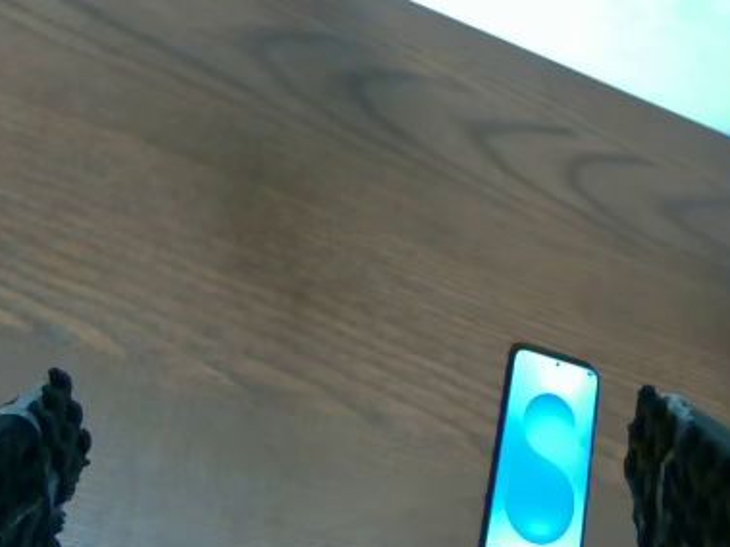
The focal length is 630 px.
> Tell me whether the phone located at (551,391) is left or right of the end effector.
right
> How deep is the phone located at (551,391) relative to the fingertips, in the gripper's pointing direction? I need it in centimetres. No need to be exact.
29 cm
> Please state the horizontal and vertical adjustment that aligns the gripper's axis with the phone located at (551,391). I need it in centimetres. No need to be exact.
right 14 cm, down 26 cm
